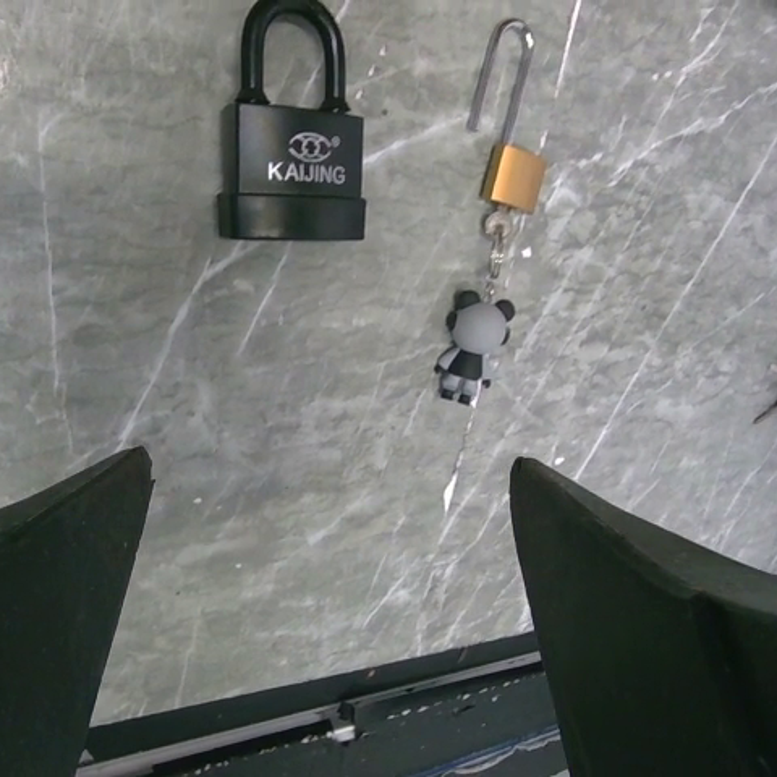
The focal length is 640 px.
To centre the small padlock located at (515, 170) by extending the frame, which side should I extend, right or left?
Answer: right
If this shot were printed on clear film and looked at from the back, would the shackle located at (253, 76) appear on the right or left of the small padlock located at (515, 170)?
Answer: right
